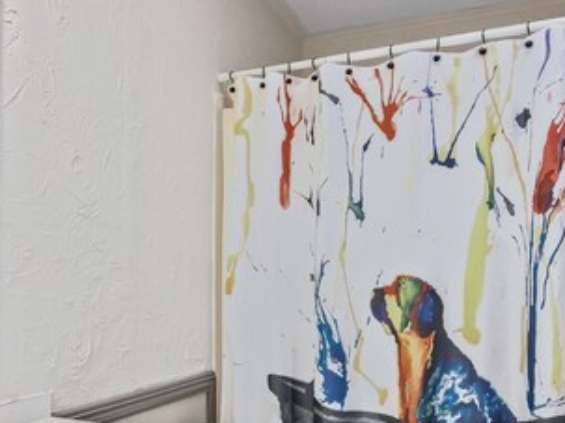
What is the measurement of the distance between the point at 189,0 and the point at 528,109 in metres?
1.06

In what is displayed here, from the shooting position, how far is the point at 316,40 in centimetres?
321

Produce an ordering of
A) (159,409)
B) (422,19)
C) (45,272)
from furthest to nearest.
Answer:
(422,19) → (159,409) → (45,272)

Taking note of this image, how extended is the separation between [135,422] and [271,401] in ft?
1.77

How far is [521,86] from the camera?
1.88 meters

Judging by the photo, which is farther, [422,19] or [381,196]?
[422,19]

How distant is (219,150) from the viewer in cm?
221

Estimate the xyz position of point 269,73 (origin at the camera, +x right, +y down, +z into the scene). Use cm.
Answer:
(-5, -45, 215)

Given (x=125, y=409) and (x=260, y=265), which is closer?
(x=125, y=409)

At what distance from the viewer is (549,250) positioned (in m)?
1.78

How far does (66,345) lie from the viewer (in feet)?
4.41

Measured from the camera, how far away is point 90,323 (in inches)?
56.4

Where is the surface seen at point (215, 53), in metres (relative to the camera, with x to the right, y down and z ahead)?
(-0.24, -0.54, 2.24)

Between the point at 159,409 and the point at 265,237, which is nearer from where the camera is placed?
the point at 159,409

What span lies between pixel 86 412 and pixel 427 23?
2.38 m

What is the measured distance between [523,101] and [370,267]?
23.6 inches

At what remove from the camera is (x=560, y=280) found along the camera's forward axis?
176 centimetres

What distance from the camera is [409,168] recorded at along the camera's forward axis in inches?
75.3

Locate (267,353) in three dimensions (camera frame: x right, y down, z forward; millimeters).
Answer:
(-51, 461, 2001)

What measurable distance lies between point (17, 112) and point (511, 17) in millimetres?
2352

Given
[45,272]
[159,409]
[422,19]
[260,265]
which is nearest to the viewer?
[45,272]

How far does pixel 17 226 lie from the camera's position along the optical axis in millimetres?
1231

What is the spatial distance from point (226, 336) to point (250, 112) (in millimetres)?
747
